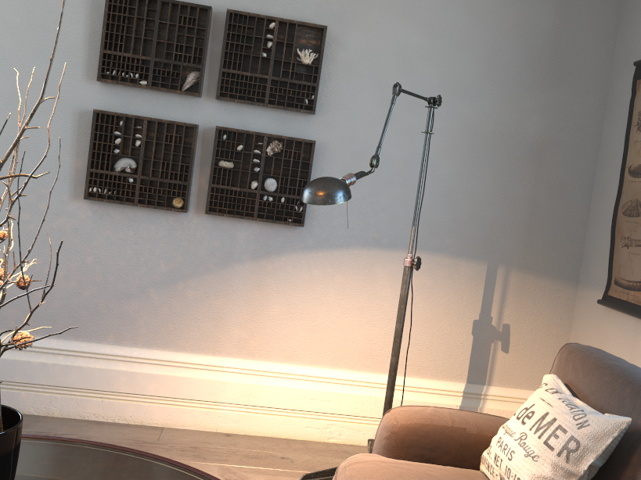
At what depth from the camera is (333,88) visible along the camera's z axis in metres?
3.33

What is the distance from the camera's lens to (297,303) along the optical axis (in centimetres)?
340

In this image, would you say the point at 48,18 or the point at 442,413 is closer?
the point at 442,413

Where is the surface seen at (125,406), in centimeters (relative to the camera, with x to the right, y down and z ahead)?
(-92, 79, 333)

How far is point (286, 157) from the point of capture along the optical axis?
331 cm

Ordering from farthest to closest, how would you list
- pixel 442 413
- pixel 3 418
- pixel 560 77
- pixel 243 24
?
pixel 560 77, pixel 243 24, pixel 442 413, pixel 3 418

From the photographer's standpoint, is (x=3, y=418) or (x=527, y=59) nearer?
(x=3, y=418)

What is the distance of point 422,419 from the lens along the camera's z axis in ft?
7.27

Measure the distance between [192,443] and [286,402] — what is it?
1.58ft

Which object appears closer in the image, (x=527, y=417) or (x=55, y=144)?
(x=527, y=417)

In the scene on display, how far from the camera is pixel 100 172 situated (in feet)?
10.5

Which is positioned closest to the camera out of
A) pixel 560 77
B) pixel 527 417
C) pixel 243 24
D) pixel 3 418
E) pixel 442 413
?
pixel 3 418

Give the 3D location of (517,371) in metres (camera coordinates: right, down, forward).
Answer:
(1.01, 0.67, 3.51)

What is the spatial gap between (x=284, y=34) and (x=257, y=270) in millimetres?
1134

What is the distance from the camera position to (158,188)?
325cm

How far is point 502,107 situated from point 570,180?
0.51m

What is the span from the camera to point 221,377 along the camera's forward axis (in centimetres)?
337

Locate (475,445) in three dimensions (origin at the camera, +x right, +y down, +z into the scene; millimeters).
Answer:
(493, 655, 2198)

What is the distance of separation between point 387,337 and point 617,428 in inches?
70.1

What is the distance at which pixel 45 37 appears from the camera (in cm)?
321

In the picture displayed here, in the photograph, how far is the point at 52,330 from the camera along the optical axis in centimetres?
332

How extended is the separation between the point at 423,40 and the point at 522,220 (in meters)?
1.02

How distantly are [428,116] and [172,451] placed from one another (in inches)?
71.2
